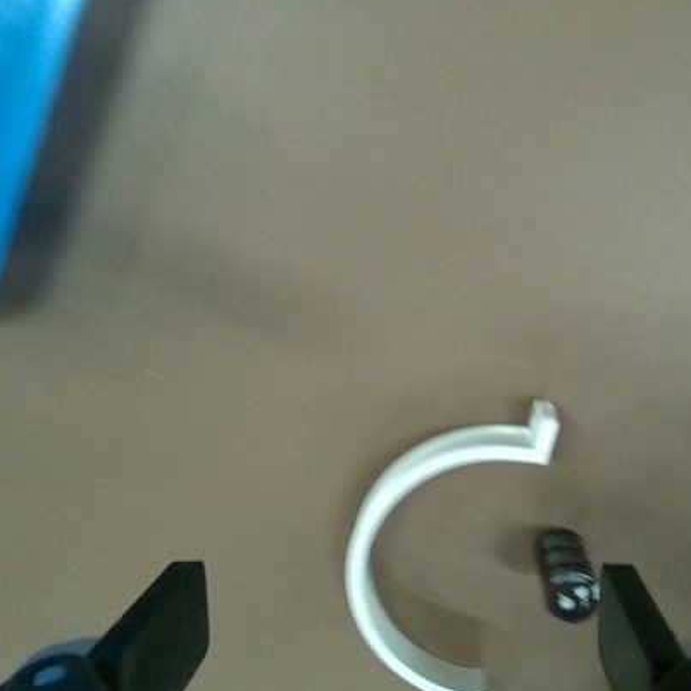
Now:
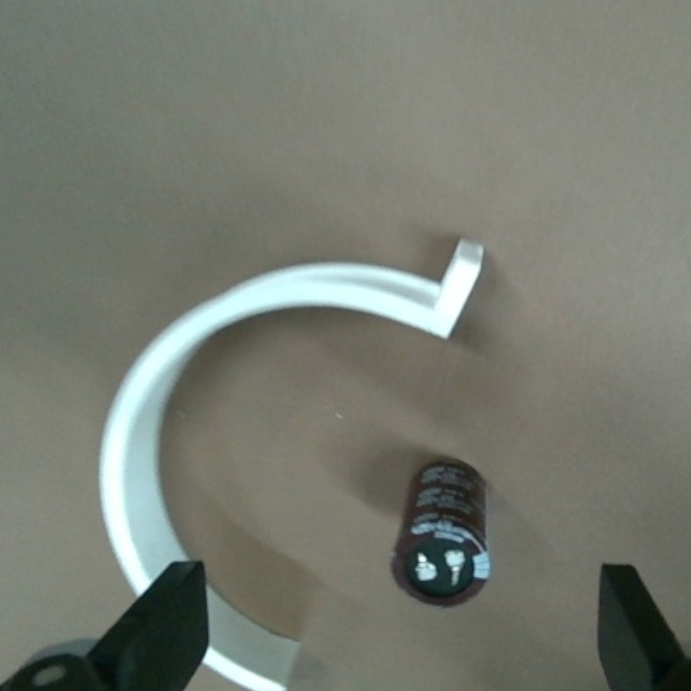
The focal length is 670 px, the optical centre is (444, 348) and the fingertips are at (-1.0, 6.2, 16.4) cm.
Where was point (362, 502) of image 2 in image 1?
[506, 568]
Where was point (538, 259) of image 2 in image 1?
[585, 400]
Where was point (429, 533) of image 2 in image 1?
[563, 580]
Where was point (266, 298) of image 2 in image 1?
[426, 468]
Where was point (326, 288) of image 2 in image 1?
[462, 451]
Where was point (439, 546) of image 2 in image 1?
[568, 586]
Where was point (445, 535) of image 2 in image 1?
[571, 578]
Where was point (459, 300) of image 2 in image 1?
[548, 442]
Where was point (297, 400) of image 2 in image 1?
[453, 517]
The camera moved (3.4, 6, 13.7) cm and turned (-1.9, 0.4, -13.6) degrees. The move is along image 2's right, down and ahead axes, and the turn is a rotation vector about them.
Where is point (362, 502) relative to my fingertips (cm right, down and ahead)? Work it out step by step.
Match in image 1: (506, 568)
Lens distortion: small
Without the rotation = (506, 568) rotated by (1.9, -0.4, 13.6) degrees = (450, 551)
Disparity in x = 450 - 362 = 88 px
Pixels from centre = 450 - 444 = 6 px
Depth = (focal length * move right - pixels from centre * move ahead) / disparity = (670 * 3.4 - 6 * 13.7) / 88 = (2278 - 82.2) / 88 = 2195.8 / 88 = 25.0 cm
Right of the camera = (x - centre x) * depth / focal length = (362 - 444) * 25.0 / 670 = -3.1 cm
Down from the camera = (y - centre y) * depth / focal length = (502 - 348) * 25.0 / 670 = 5.7 cm
Offset = (right, down, depth) - fingertips = (-3.1, 5.7, 25.0) - (-1.0, 6.2, 16.4) = (-2.1, -0.5, 8.6) cm
Between the fingers? no
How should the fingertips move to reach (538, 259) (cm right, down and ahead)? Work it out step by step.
Match in image 1: (585, 400)
Lens distortion: small
Without the rotation = (585, 400) rotated by (1.9, -0.4, 13.6) degrees = (566, 409)
Disparity in y = 409 - 259 = 150 px
Pixels from centre = 409 - 348 = 61 px
Depth = (focal length * move down - pixels from centre * move ahead) / disparity = (670 * 6 - 61 * 13.7) / 150 = (4020 - 835.7) / 150 = 3184.3 / 150 = 21.2 cm
Right of the camera = (x - centre x) * depth / focal length = (538 - 444) * 21.2 / 670 = 3.0 cm
Down from the camera = (y - centre y) * depth / focal length = (259 - 348) * 21.2 / 670 = -2.8 cm
Offset = (right, down, depth) - fingertips = (3.0, -2.8, 21.2) - (-1.0, 6.2, 16.4) = (4.0, -9.0, 4.8) cm
Between the fingers? no
